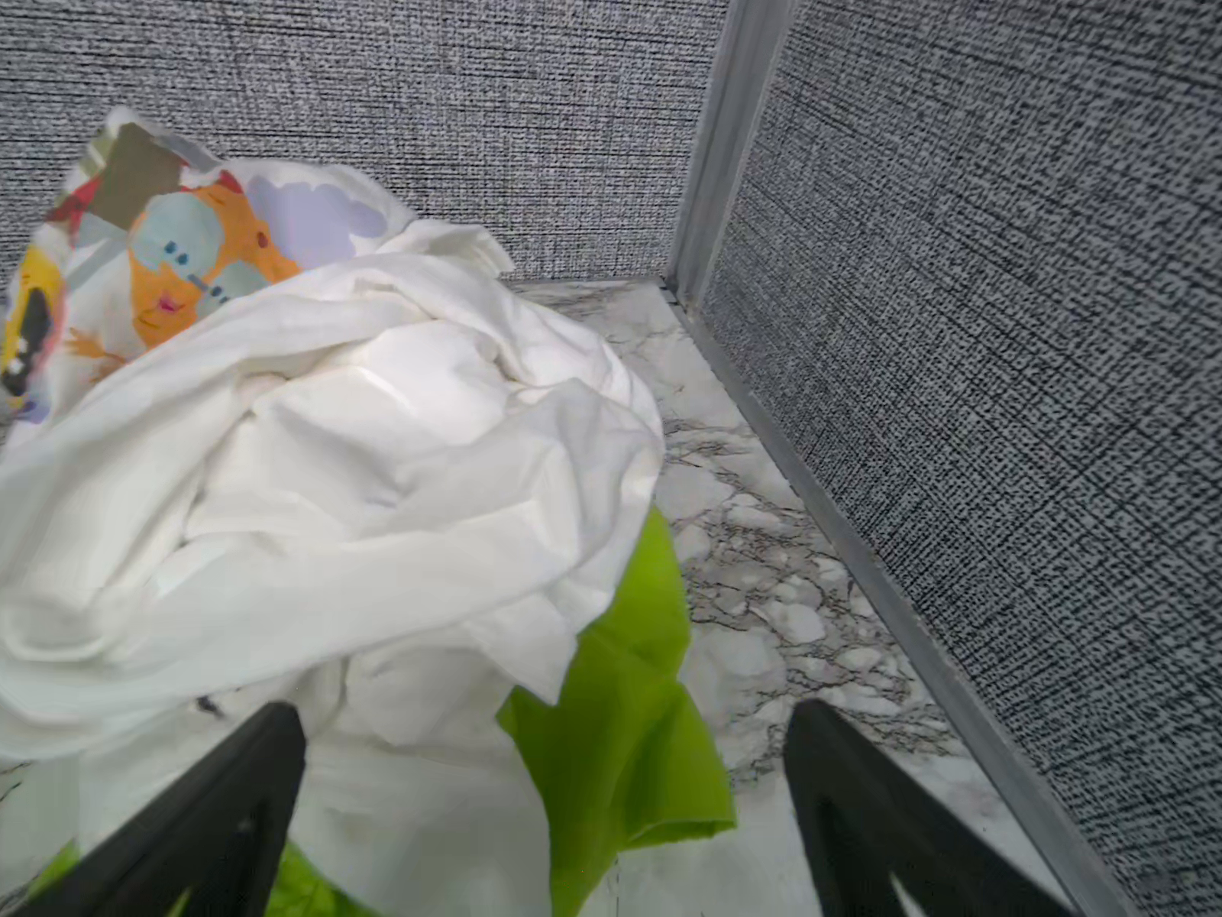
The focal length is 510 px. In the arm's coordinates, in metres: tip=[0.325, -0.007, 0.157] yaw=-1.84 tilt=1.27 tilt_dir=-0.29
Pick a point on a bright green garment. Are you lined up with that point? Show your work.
Bright green garment: pixel (621, 759)
Where the gripper would land if lowered straight down: (522, 827)
Gap right in the picture ~ 0.037 m
Gap up in the picture ~ 0.027 m
Picture right, in the arm's axes = (cos(yaw), sin(yaw)) = (cos(-1.84), sin(-1.84)) = (-0.266, -0.964)
Picture up, in the arm's axes = (-sin(yaw), cos(yaw)) = (0.964, -0.266)
Move = gap right * picture right + gap up * picture up = 0.037 * (-0.266, -0.964) + 0.027 * (0.964, -0.266) = (0.016, -0.043) m
Goal = tip + move = (0.325, -0.007) + (0.016, -0.043) = (0.341, -0.050) m
Distance to move = sqrt(0.016**2 + (-0.043)**2) = 0.046 m
Lined up (within 0.02 m)? 0.046 >= 0.02, so no
